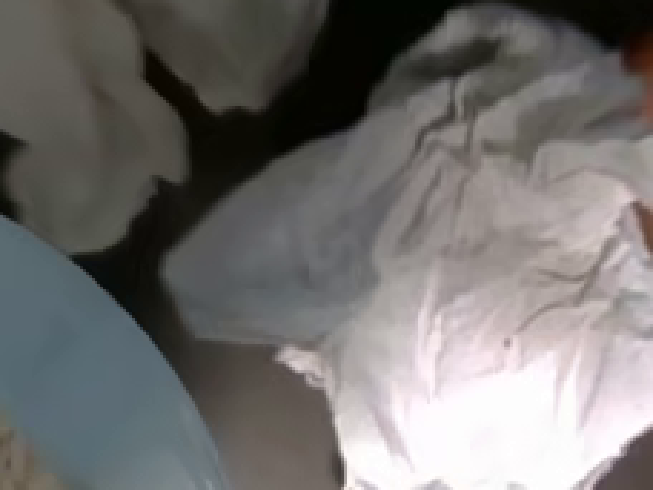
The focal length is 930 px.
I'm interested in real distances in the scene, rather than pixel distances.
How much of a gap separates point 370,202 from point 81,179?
46mm

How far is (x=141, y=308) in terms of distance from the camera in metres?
0.164

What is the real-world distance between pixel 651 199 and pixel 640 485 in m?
0.083

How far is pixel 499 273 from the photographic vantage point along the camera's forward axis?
142 mm

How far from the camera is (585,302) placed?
0.472 ft

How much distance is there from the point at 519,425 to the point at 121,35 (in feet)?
0.282

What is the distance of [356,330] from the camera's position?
0.456 ft

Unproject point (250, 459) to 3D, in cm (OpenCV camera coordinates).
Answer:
(-1.4, 4.0, 16.9)

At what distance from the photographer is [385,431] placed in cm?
14.8

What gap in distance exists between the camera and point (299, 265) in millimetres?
127

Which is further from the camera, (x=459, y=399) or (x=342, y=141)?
(x=459, y=399)

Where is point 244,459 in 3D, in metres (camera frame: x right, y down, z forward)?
(-0.015, 0.040, 0.169)

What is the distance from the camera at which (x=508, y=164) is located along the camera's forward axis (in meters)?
0.127

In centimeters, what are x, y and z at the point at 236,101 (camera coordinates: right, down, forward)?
(-1.5, -2.3, 15.6)

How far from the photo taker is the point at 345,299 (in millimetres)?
127

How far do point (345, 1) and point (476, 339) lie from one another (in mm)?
62

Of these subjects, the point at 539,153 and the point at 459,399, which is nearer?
the point at 539,153

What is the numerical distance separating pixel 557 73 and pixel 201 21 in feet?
0.184

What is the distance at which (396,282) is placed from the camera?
5.40 inches
